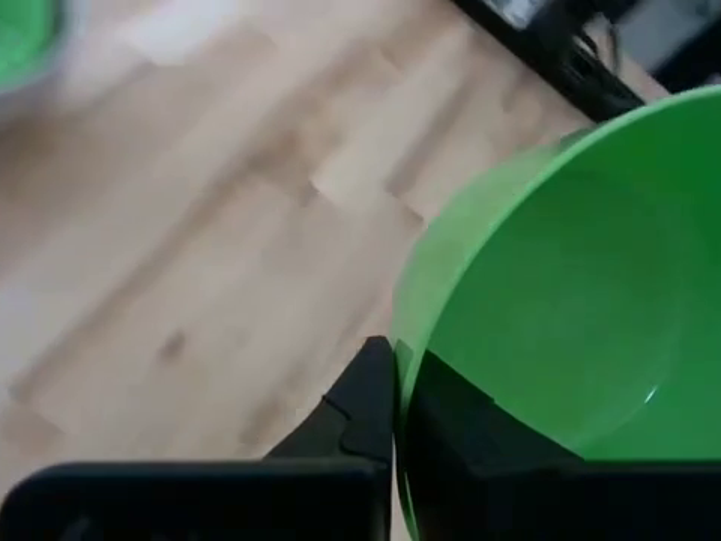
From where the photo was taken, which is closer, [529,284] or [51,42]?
[529,284]

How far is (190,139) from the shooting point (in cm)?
33.7

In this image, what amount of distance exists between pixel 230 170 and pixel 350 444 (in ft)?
1.007

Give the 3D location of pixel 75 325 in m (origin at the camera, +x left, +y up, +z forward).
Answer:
(0.157, -0.030, 0.261)

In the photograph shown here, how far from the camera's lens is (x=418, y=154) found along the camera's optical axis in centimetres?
42.5

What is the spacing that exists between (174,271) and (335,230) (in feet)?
0.386

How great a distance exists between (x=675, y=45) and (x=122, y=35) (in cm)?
83.3

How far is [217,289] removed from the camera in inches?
11.90

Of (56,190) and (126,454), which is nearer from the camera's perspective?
(126,454)

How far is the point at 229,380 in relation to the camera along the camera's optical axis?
284mm

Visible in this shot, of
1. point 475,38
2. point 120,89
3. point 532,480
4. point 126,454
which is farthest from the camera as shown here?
point 475,38

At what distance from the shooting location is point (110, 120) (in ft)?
1.038

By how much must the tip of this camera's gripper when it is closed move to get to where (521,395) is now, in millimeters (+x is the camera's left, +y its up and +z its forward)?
(-40, -17, 34)

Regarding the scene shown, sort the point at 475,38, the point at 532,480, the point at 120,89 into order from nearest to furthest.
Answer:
the point at 532,480 < the point at 120,89 < the point at 475,38

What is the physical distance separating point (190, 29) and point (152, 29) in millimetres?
28

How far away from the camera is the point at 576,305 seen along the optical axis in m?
0.143

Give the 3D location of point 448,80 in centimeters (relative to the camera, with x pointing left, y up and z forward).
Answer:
(-8.6, 18.7, 48.3)

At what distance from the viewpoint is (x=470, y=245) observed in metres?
0.084

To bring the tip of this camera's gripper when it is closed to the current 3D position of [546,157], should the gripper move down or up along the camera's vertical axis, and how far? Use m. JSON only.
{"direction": "up", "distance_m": 0.041}

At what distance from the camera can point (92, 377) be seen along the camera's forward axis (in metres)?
0.254

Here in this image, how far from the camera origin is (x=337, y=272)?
0.344m

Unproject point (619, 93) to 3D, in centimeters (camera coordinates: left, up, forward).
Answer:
(-29.5, 20.1, 55.9)

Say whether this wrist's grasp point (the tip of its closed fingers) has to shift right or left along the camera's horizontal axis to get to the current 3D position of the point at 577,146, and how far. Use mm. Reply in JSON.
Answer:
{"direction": "right", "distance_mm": 31}

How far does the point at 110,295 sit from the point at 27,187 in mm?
81

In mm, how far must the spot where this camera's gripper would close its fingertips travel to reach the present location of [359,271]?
244

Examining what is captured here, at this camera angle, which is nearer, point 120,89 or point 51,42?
point 51,42

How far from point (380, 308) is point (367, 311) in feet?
0.037
